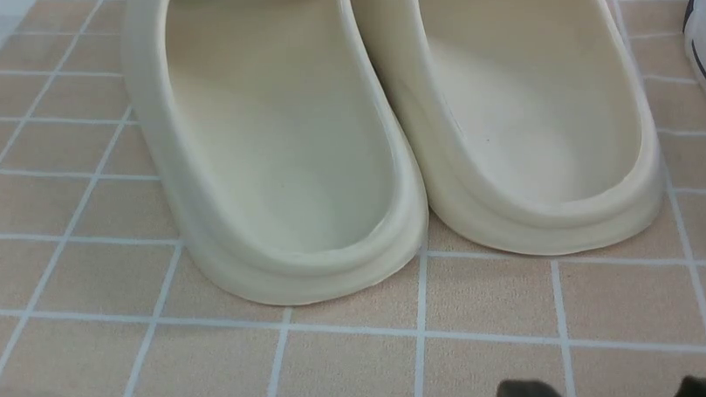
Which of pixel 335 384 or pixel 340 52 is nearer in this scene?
pixel 335 384

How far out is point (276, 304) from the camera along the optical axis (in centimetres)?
27.7

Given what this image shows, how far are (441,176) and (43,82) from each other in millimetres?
226

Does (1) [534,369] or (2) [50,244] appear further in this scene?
(2) [50,244]

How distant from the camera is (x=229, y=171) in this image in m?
0.315

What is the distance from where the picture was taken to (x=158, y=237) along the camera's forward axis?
1.039 feet

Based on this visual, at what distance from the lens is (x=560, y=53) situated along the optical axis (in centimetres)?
35.4

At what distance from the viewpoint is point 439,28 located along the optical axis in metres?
0.383

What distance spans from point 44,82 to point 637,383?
1.040 ft

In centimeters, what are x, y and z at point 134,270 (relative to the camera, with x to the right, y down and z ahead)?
(-8.6, 2.8, 30.4)

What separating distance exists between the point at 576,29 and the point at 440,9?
0.220 ft

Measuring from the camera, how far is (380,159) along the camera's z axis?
0.307 metres

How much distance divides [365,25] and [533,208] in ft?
0.443

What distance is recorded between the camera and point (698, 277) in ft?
0.963

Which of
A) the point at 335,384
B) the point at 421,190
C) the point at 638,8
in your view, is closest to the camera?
the point at 335,384

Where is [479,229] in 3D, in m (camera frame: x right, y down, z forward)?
(0.047, 0.011, 0.295)

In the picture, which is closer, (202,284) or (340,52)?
(202,284)

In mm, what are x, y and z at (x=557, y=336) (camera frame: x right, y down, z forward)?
(70, 48, 274)

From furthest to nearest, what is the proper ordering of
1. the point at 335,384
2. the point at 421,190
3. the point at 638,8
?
the point at 638,8
the point at 421,190
the point at 335,384

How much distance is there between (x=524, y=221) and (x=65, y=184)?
0.198 metres

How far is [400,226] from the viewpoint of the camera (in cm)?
28.0

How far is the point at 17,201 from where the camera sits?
0.337m

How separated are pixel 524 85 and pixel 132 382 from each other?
207 mm
